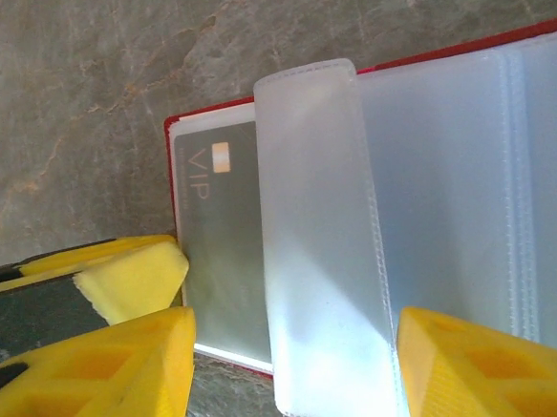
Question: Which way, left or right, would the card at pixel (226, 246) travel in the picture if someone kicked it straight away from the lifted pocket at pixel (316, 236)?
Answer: left

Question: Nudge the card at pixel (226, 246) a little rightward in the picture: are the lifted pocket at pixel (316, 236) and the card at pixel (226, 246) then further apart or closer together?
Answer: closer together

